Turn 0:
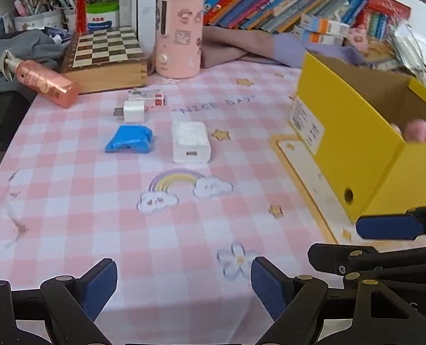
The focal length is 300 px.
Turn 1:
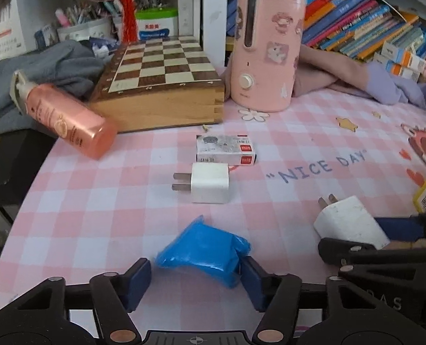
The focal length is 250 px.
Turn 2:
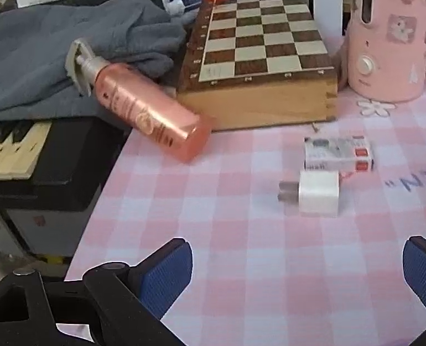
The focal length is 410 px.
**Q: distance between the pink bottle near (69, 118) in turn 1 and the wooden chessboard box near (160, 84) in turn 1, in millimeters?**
103

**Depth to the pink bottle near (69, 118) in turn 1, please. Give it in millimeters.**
210

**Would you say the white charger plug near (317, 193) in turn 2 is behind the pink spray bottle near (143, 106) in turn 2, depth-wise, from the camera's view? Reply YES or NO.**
NO

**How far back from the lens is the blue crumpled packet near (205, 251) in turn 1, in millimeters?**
138

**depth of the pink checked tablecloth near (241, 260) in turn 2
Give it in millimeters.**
276

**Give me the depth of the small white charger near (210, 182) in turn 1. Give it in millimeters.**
187

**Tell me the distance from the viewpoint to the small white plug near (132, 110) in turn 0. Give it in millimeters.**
393

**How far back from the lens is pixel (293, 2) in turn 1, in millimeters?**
226

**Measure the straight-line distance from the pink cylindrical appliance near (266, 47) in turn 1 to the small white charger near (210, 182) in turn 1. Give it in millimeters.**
181

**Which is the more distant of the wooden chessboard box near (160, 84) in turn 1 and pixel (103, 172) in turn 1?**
wooden chessboard box near (160, 84) in turn 1

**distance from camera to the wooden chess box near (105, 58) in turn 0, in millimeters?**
469

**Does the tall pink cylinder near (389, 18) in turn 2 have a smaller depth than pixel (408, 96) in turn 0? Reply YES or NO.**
YES

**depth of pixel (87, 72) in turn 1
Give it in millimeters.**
303

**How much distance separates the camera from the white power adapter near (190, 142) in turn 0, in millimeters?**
346

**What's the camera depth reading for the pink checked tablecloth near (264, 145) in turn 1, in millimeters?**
265

